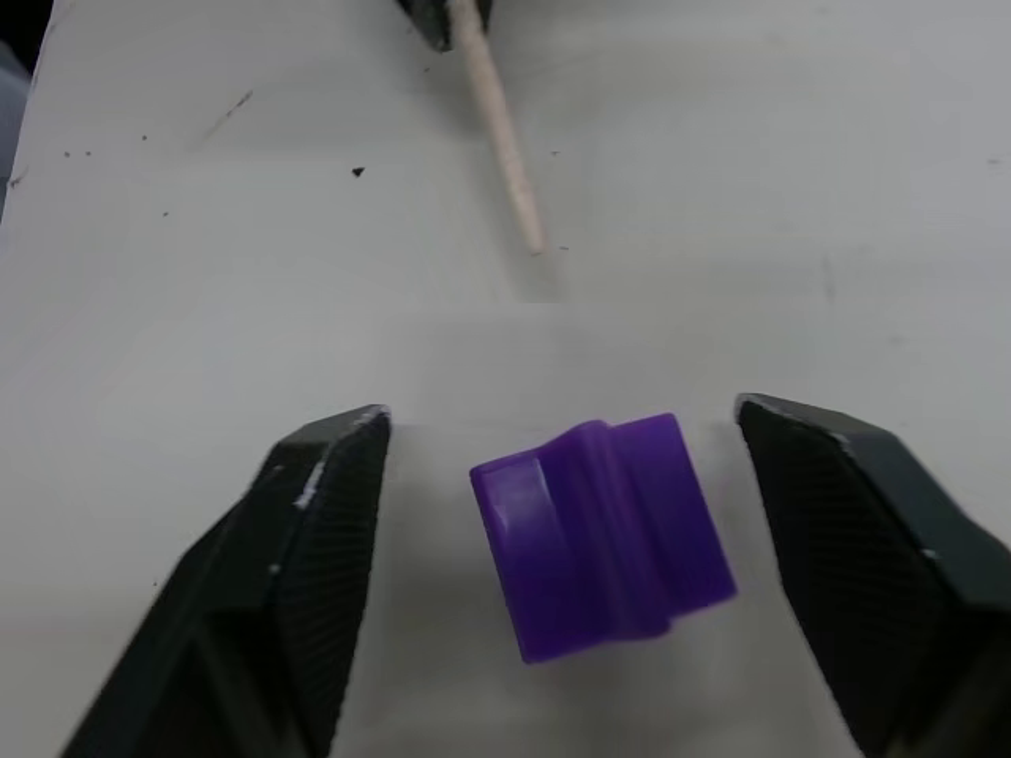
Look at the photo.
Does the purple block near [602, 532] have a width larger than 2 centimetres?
Yes.

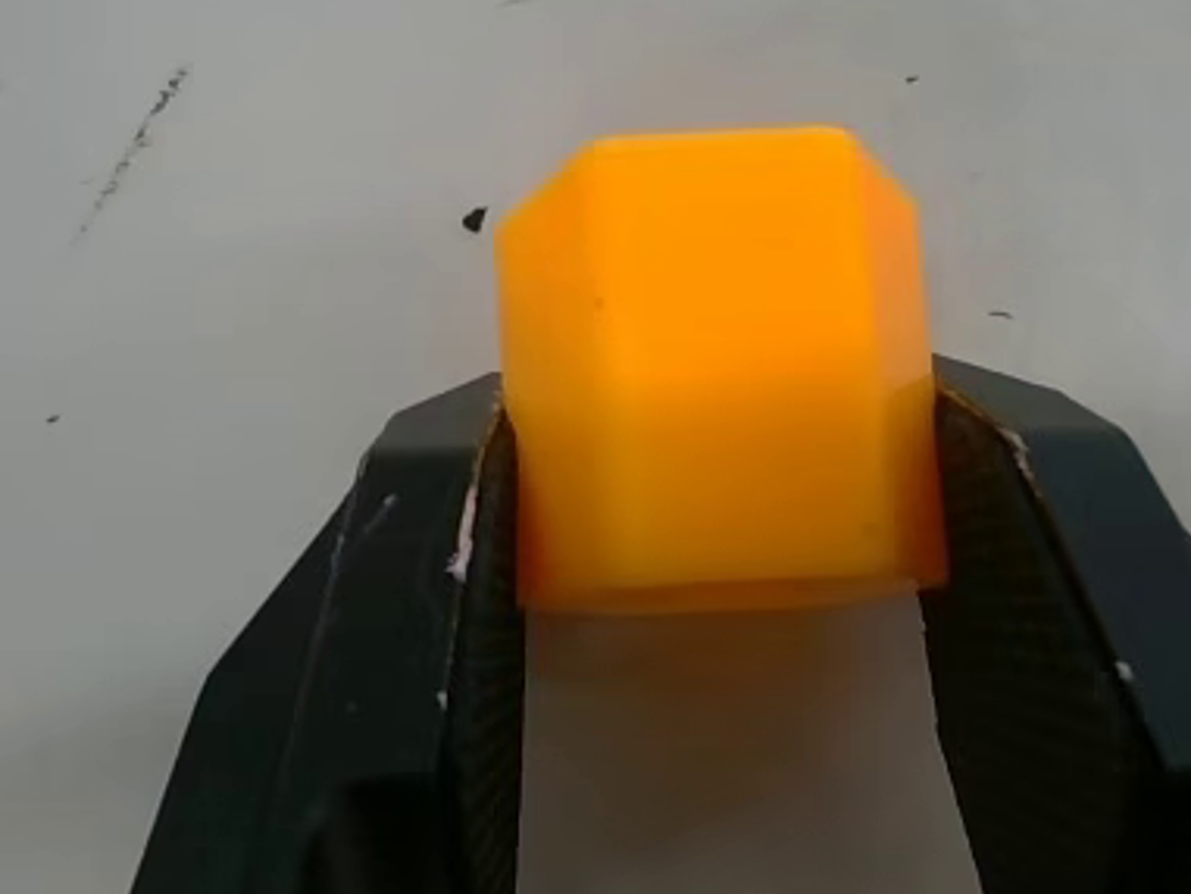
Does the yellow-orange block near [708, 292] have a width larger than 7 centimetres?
No.

